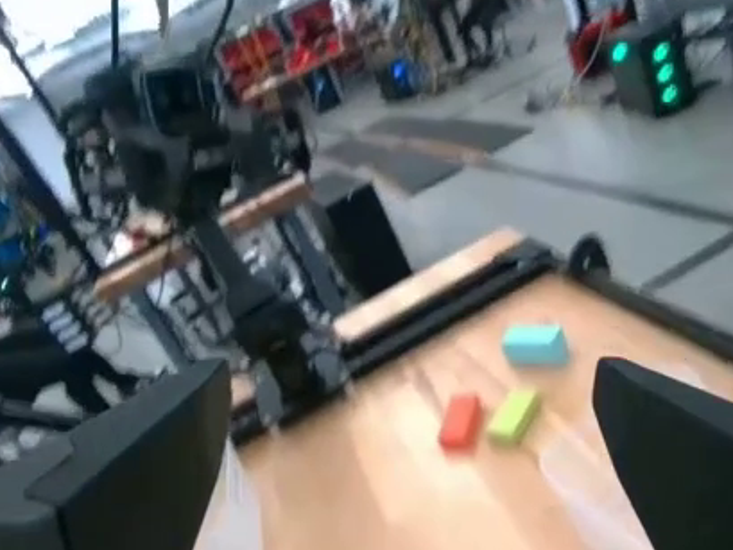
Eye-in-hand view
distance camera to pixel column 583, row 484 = 47 cm.
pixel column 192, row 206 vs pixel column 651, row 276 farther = Pixel column 651, row 276.
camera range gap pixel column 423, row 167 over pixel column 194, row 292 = 131 cm.
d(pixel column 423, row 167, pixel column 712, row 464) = 439 cm.
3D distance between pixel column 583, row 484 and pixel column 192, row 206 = 40 cm.
